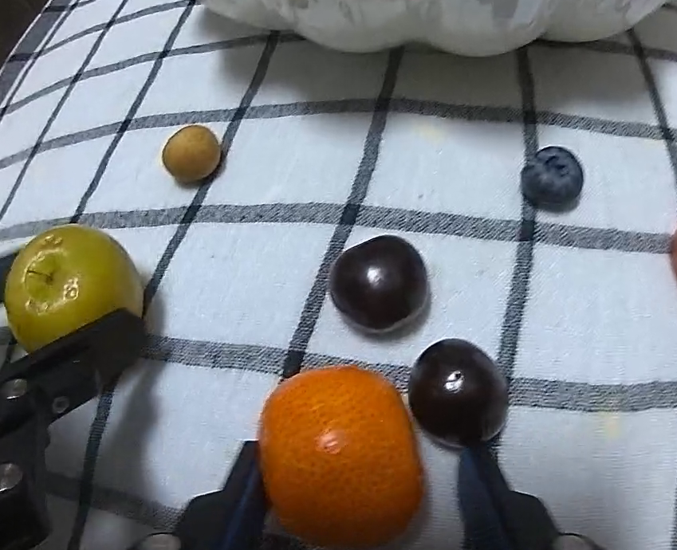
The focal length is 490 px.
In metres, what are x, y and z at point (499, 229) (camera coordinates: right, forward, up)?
(0.053, 0.155, 0.016)

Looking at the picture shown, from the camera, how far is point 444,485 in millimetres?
122

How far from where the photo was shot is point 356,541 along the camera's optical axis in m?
0.097

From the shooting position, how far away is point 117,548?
12.9 cm

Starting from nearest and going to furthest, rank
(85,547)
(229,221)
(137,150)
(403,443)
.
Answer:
(403,443), (85,547), (229,221), (137,150)

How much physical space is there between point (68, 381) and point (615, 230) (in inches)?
6.87

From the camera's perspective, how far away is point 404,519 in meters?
0.096

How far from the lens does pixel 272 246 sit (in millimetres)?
168

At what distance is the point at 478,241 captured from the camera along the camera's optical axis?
6.09 inches

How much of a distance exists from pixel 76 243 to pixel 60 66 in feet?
0.652

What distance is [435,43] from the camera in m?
0.165

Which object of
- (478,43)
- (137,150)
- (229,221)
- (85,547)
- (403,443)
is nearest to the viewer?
(403,443)

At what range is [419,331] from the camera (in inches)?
5.70

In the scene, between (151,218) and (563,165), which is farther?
(151,218)

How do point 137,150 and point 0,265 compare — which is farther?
point 137,150

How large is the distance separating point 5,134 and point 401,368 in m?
0.268

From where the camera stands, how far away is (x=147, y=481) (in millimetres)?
137

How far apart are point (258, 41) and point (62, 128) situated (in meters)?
0.114

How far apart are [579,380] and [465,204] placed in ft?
0.228

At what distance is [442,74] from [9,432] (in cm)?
19.9

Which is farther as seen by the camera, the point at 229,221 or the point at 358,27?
the point at 229,221

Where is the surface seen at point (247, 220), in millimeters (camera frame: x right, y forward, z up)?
(-33, 175, 20)

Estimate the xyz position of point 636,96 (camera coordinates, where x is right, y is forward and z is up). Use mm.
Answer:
(125, 172, 80)
